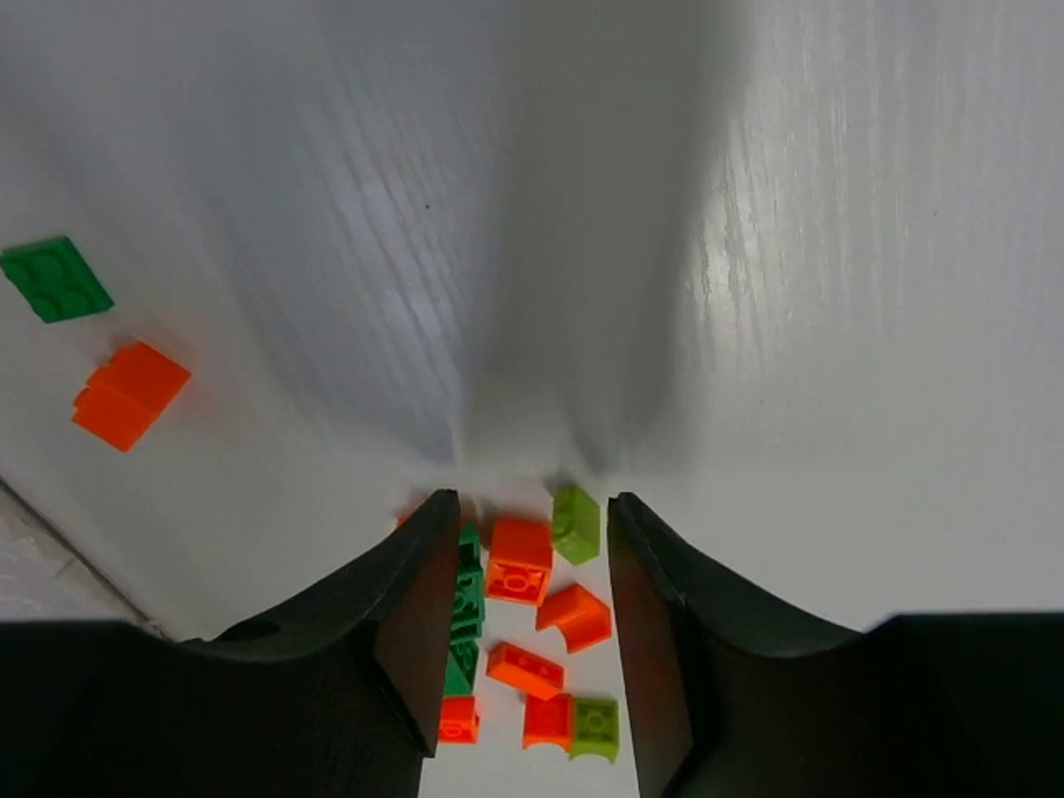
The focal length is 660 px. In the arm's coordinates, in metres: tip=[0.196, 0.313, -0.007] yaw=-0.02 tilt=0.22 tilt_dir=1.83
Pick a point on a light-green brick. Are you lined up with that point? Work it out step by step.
Light-green brick: at (576, 522)
Spot straight below the gripper: (535, 467)
Offset right in the image ≈ 0.010 m
Offset up in the image ≈ -0.009 m
Image right, in the arm's axes = (cos(yaw), sin(yaw)) = (cos(-0.02), sin(-0.02)) = (1.000, -0.020)
Image up, in the arm's axes = (-sin(yaw), cos(yaw)) = (0.020, 1.000)
Move = offset right × image right + offset up × image up = 0.010 × (1.000, -0.020) + (-0.009) × (0.020, 1.000) = (0.010, -0.009) m
Target = tip + move = (0.196, 0.313) + (0.010, -0.009) = (0.206, 0.304) m
Length of the move = √(0.010² + (-0.009)²) = 0.013 m
Lined up (within 0.02 m)? 0.013 < 0.02, so yes
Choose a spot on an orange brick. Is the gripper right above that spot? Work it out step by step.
Orange brick: at (130, 393)
Spot straight below the gripper: (535, 467)
Offset right in the image ≈ -0.086 m
Offset up in the image ≈ 0.026 m
Image right, in the arm's axes = (cos(yaw), sin(yaw)) = (cos(-0.02), sin(-0.02)) = (1.000, -0.020)
Image up, in the arm's axes = (-sin(yaw), cos(yaw)) = (0.020, 1.000)
Move = offset right × image right + offset up × image up = -0.086 × (1.000, -0.020) + 0.026 × (0.020, 1.000) = (-0.085, 0.028) m
Target = tip + move = (0.196, 0.313) + (-0.085, 0.028) = (0.111, 0.341) m
Length of the move = √((-0.085)² + 0.028²) = 0.089 m
Lined up (within 0.02 m)? 0.089 ≥ 0.02, so no
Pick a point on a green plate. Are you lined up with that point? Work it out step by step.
Green plate: at (55, 278)
Spot straight below the gripper: (535, 467)
Offset right in the image ≈ -0.099 m
Offset up in the image ≈ 0.047 m
Image right, in the arm's axes = (cos(yaw), sin(yaw)) = (cos(-0.02), sin(-0.02)) = (1.000, -0.020)
Image up, in the arm's axes = (-sin(yaw), cos(yaw)) = (0.020, 1.000)
Move = offset right × image right + offset up × image up = -0.099 × (1.000, -0.020) + 0.047 × (0.020, 1.000) = (-0.098, 0.049) m
Target = tip + move = (0.196, 0.313) + (-0.098, 0.049) = (0.098, 0.362) m
Length of the move = √((-0.098)² + 0.049²) = 0.110 m
Lined up (within 0.02 m)? 0.110 ≥ 0.02, so no
